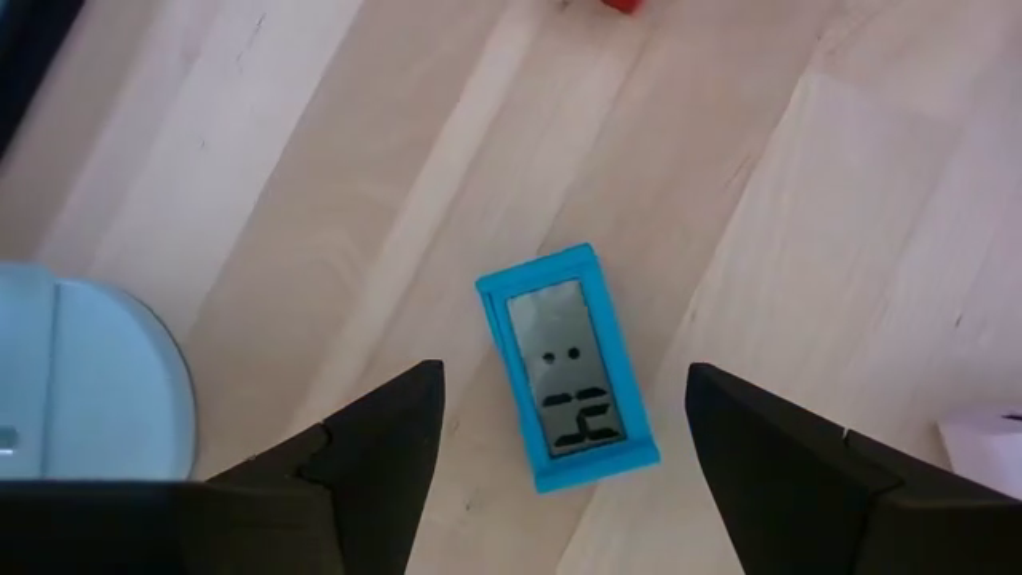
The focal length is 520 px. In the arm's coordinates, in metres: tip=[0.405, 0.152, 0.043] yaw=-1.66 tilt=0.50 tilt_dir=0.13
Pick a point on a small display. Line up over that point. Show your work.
Small display: pixel (551, 325)
Where the gripper would land: (567, 378)
Error right in the image: about -0.004 m
Error up in the image: about 0.015 m
Image right, in the arm's axes = (cos(yaw), sin(yaw)) = (cos(-1.66), sin(-1.66)) = (-0.089, -0.996)
Image up, in the arm's axes = (-sin(yaw), cos(yaw)) = (0.996, -0.089)
Move = error right * image right + error up * image up = -0.004 * (-0.089, -0.996) + 0.015 * (0.996, -0.089) = (0.015, 0.003) m
Goal = tip + move = (0.405, 0.152) + (0.015, 0.003) = (0.420, 0.155) m
Length of the move = sqrt(0.015^2 + 0.003^2) = 0.015 m
Lined up to begin with (within 0.02 m)? 0.015 < 0.02, so yes
